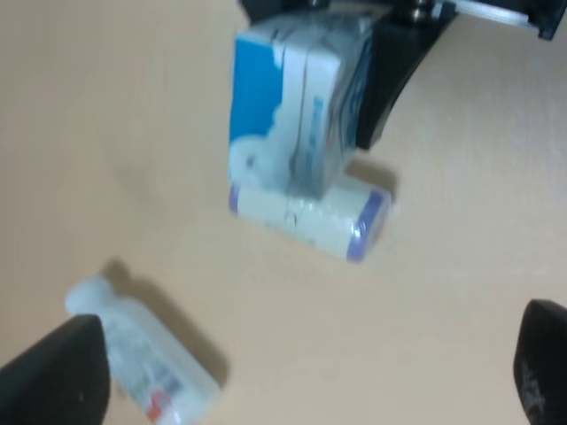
> Can you see whether the point at (470,310) or the point at (16,248) is farther from the camera?
[1] the point at (470,310)
[2] the point at (16,248)
[2] the point at (16,248)
> What's the camera depth reading for the point at (260,207)?
[1] 581 mm
[2] 242 mm
[3] 375 mm
[4] 898 mm
[3] 375 mm
> Distance of the point at (166,95) from the lens?
[1] 478 mm
[2] 973 mm
[1] 478 mm
> Can you tell me which is farther away, the point at (81,96) or the point at (502,112)?
[1] the point at (81,96)
[2] the point at (502,112)
[1] the point at (81,96)
> Find the distance between the point at (373,155) and the camera.
[1] 783 mm
[2] 423 mm
[3] 1449 mm
[4] 2681 mm
[2] 423 mm
